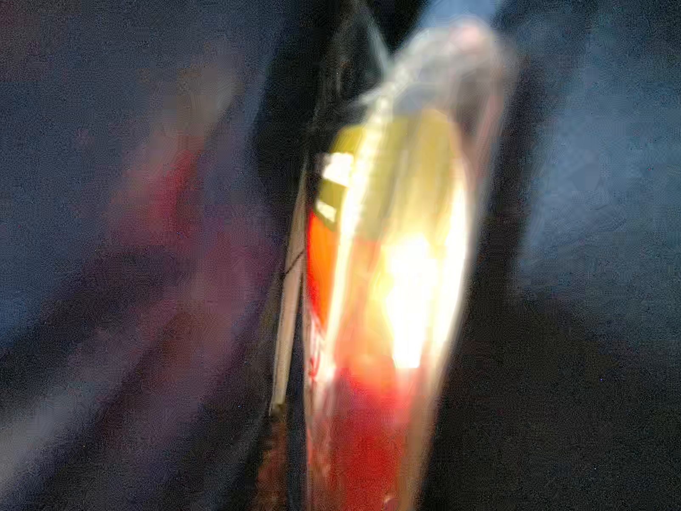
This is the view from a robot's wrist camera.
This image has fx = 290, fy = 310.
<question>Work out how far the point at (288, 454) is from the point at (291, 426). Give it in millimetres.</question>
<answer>10 mm</answer>
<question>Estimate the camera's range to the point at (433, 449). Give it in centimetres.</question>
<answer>7.0 cm</answer>
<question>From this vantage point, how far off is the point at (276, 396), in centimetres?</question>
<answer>10.1 cm</answer>
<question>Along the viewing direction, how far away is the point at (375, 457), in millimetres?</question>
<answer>70 mm</answer>
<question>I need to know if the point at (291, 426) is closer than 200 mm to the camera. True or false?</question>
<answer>true</answer>
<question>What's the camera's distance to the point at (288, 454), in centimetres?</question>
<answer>7.8 cm</answer>
